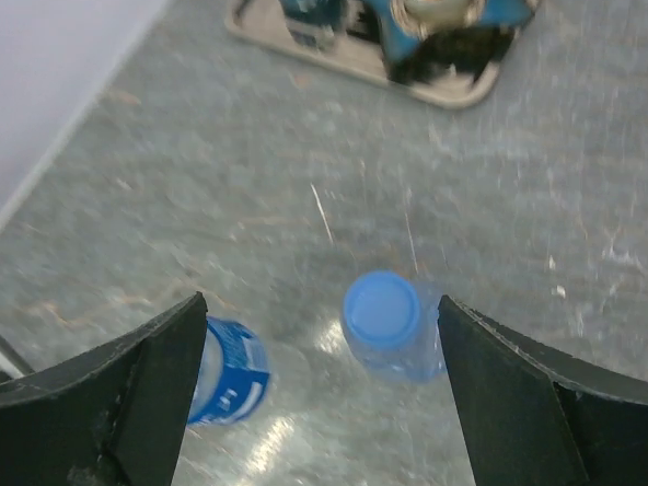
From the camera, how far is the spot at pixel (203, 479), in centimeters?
About 39 centimeters.
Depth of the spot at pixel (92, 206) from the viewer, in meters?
0.52 meters, roughly.
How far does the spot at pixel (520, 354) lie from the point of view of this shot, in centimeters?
I'd say 9 centimeters.
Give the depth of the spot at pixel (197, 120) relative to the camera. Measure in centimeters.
52 centimeters from the camera.
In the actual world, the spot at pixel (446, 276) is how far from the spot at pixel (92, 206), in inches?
About 17 inches apart.
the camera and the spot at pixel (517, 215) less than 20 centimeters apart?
no
